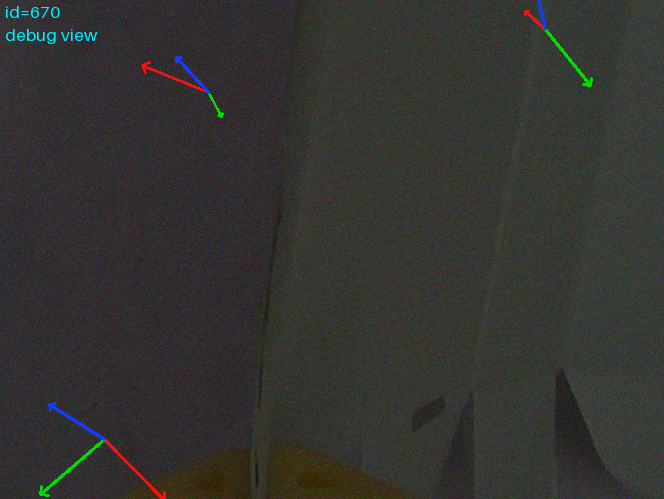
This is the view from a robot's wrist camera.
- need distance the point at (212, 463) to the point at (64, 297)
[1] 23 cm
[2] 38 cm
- 1
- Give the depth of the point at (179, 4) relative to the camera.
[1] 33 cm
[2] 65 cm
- 1
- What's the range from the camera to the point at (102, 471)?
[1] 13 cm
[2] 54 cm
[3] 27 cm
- 3
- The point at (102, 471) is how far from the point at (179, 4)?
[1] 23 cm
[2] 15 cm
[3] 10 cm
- 1
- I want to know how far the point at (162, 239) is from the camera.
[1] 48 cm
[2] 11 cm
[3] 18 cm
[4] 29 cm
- 4
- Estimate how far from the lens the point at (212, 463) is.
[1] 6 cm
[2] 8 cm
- 2
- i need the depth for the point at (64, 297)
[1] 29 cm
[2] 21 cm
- 1
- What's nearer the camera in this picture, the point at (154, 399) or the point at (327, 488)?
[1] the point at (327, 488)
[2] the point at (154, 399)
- 1
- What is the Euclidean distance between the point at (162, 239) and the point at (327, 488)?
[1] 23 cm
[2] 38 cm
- 1
